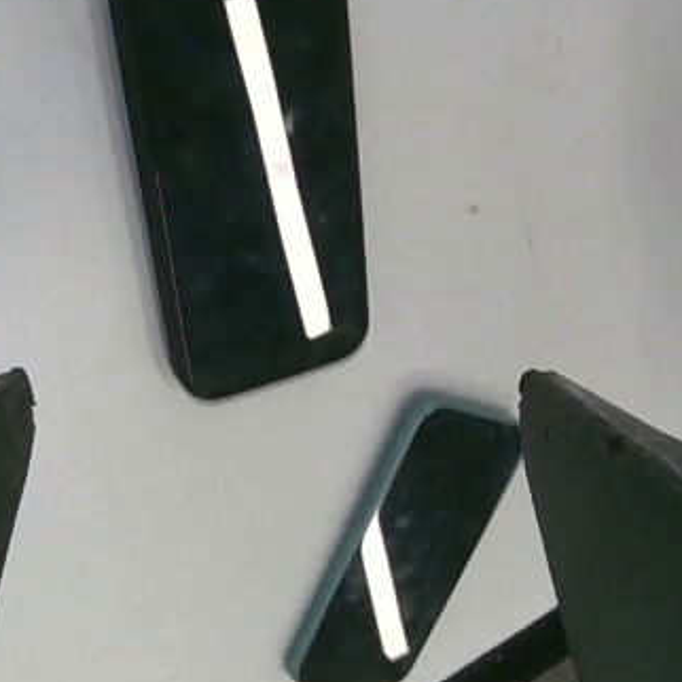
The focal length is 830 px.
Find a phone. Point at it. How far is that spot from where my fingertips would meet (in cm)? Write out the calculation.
Where the fingertips would meet: at (274, 395), depth ~ 14.9 cm
Phone: at (231, 37), depth ~ 25.4 cm
Forward = object depth - fingertip depth = 25.4 - 14.9 = 10.5 cm
Right of the fingertips ~ -1.4 cm
Down from the fingertips ~ -9.7 cm
Straight-line distance = sqrt(forward**2 + right**2 + down**2) = sqrt(10.5**2 + (-1.4)**2 + (-9.7)**2) = 14.4 cm
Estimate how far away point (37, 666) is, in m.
0.31
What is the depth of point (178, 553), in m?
0.32
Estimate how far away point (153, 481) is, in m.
0.31
